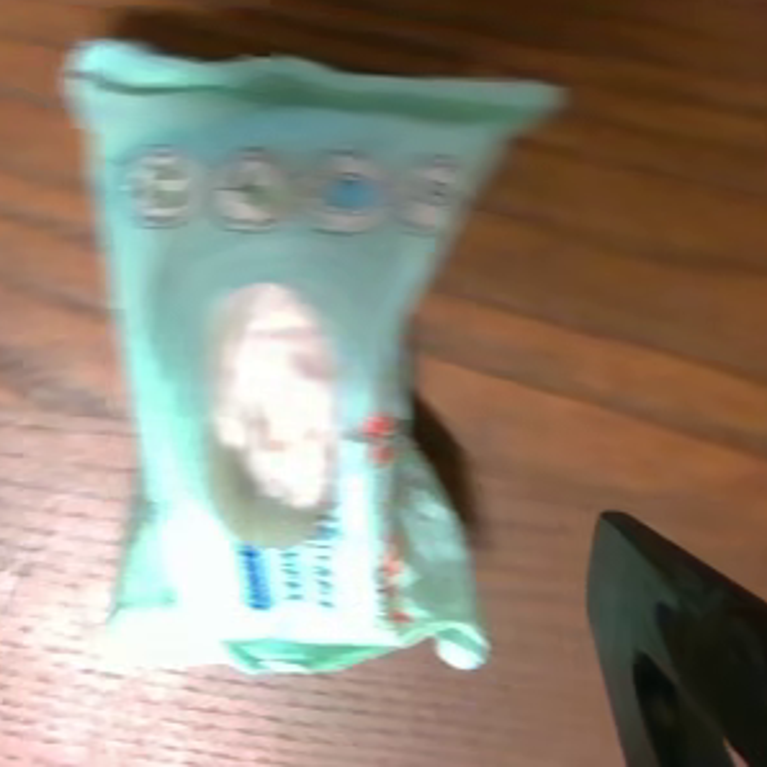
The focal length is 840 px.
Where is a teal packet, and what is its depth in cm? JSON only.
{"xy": [289, 173], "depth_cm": 14.7}
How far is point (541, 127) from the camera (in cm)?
16.9
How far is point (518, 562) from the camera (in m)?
0.18
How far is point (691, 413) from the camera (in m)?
0.18
